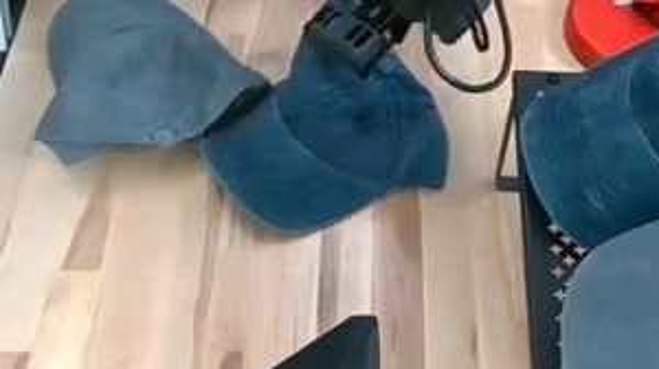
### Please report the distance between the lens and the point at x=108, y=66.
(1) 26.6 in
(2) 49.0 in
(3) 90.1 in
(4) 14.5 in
1

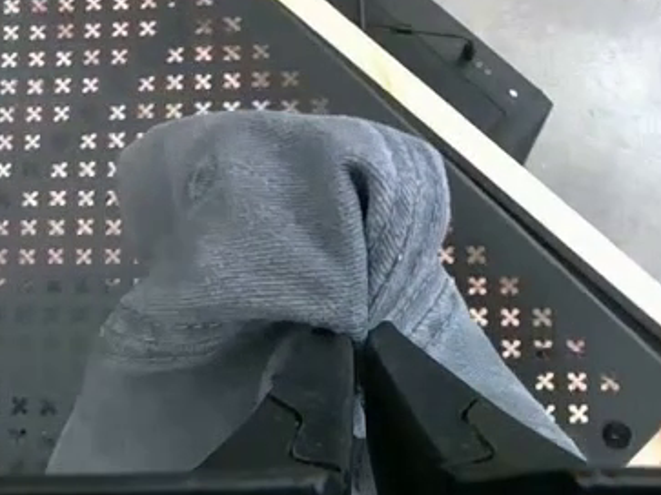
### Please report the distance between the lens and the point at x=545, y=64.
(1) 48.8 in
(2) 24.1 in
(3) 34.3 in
1

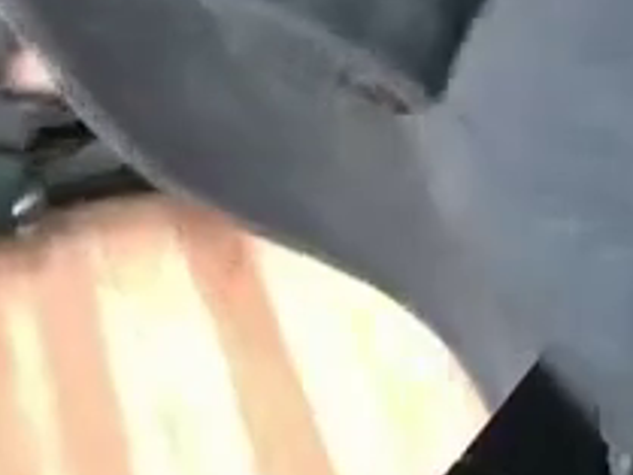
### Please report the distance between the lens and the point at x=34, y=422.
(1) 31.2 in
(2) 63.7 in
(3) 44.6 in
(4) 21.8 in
4

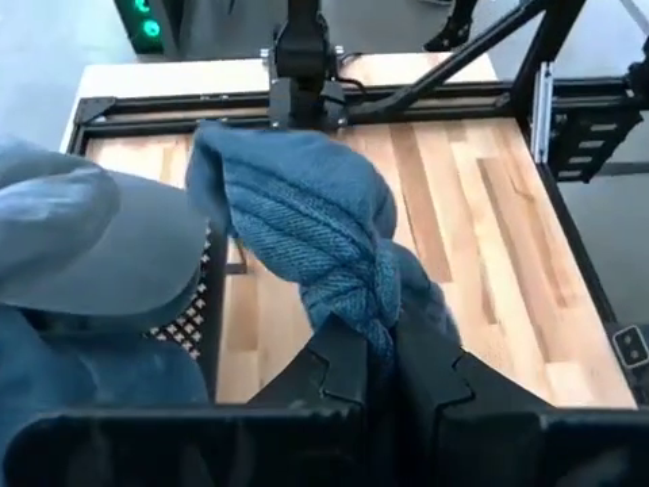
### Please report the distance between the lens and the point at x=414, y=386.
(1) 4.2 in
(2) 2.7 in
2

